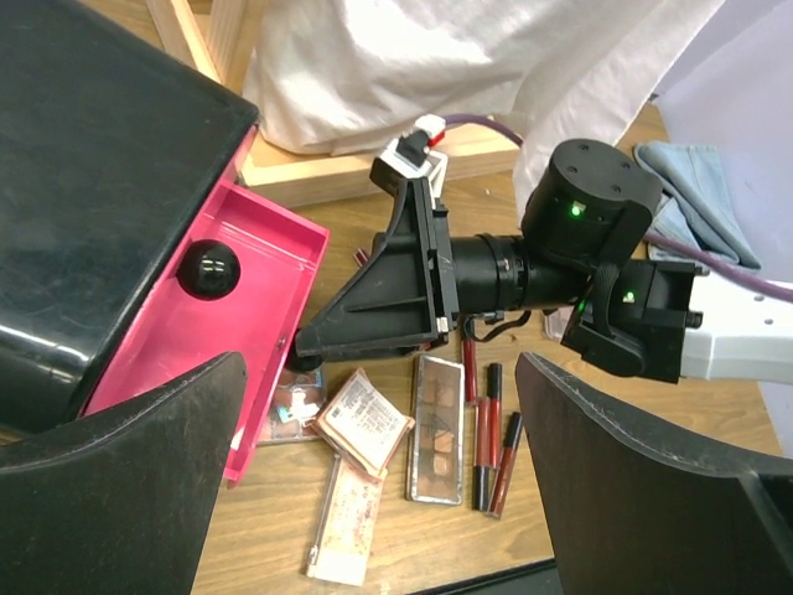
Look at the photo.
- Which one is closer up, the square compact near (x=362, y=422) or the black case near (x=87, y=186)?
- the black case
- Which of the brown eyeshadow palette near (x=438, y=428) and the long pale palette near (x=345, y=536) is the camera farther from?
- the brown eyeshadow palette
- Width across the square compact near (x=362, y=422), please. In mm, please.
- 64 mm
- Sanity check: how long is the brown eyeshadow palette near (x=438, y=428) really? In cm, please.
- 12.9 cm
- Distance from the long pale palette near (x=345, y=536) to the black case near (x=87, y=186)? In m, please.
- 0.292 m
